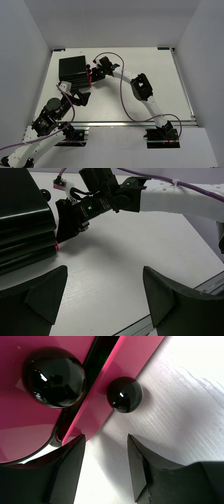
### How far is point (78, 289) from where the picture was taken in centimetres?
39.4

### From where this photo was taken, how far away is the pink box @ (56, 247) in centimetres?
40.7

### Along the viewing direction, how far away is point (127, 275) in centimetres?
46.4

### Depth estimate for point (34, 257), please. Report lengths in centimetres.
35.2

